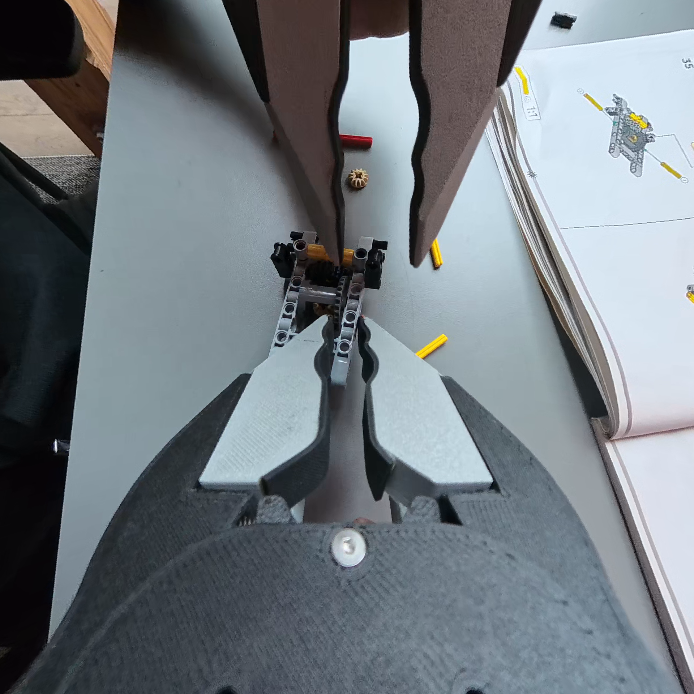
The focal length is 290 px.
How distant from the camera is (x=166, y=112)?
0.190 metres

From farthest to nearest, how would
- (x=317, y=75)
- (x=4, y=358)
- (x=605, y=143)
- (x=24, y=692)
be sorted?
(x=605, y=143), (x=4, y=358), (x=317, y=75), (x=24, y=692)

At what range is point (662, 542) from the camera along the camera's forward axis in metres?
0.145

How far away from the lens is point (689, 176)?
19.1cm

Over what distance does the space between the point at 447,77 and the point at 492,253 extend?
4.32 inches

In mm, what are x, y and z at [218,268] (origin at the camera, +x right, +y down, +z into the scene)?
(-75, -46, 170)

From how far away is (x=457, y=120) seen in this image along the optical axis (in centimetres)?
9.6

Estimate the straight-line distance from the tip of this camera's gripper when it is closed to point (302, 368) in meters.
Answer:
0.060

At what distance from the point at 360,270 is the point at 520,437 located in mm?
125

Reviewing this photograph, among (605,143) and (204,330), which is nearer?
(204,330)

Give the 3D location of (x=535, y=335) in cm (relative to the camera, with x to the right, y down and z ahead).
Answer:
(11.0, -0.6, 16.9)

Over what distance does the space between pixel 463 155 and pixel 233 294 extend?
0.426ft

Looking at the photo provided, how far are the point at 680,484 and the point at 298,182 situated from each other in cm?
23.8

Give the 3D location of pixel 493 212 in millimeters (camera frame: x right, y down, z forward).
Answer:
(93, -85, 185)

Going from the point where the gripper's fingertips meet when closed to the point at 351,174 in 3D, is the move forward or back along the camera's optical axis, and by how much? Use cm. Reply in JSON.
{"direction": "forward", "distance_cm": 3.0}

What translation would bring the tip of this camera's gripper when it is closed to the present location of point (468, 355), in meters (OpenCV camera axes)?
(0.070, 0.019, 0.013)

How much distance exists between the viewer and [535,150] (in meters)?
0.186

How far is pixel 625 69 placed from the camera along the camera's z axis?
0.210 meters

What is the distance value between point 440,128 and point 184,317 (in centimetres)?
15.0

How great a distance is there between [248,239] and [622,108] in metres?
0.272

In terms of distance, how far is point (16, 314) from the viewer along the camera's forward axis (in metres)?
0.159

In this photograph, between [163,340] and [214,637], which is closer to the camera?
[214,637]

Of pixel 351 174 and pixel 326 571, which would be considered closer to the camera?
pixel 326 571

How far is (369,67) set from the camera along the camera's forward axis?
0.204m

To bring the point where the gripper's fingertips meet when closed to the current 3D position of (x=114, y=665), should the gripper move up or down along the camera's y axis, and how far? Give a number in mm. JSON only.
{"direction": "down", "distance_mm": 55}

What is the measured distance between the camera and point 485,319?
0.559ft

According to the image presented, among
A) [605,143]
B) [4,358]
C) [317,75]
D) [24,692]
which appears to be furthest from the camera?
[605,143]
